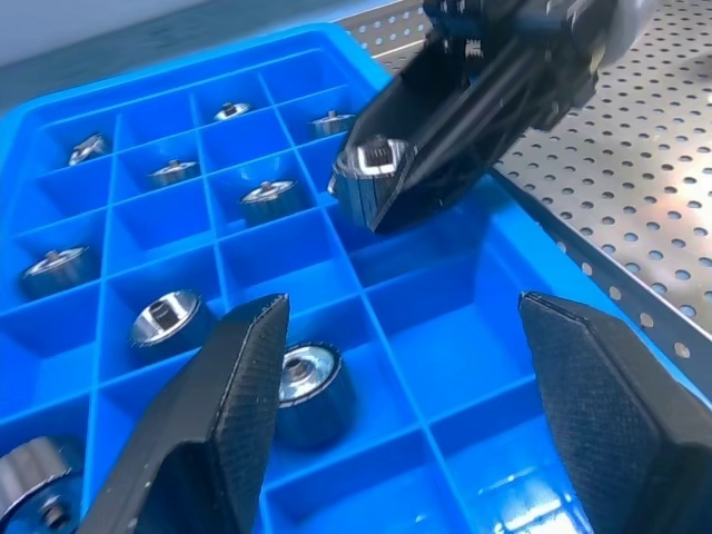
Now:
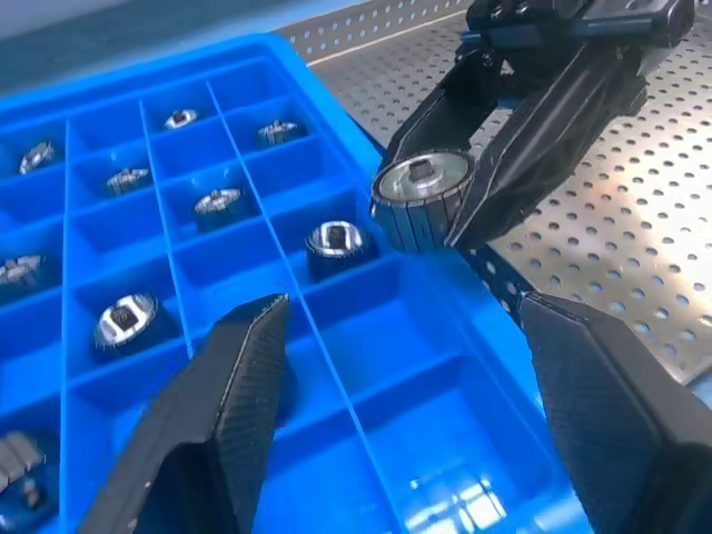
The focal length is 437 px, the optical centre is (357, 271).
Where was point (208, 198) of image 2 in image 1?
[259, 190]
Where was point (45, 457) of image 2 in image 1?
[69, 468]
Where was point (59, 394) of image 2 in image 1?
[89, 395]
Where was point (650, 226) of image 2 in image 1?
out of view
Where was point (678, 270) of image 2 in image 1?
out of view
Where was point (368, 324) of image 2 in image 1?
[443, 331]
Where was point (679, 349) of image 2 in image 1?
out of view
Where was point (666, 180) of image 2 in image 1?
out of view
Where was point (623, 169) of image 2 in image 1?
out of view
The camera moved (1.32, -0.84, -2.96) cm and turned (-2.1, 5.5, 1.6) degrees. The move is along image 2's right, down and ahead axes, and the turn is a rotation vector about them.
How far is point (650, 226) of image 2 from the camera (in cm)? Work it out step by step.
Same point in image 1: out of view, so can't triangulate
Depth ≈ 28.4 cm
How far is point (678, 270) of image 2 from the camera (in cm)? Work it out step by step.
Same point in image 1: out of view, so can't triangulate
Depth ≈ 25.7 cm
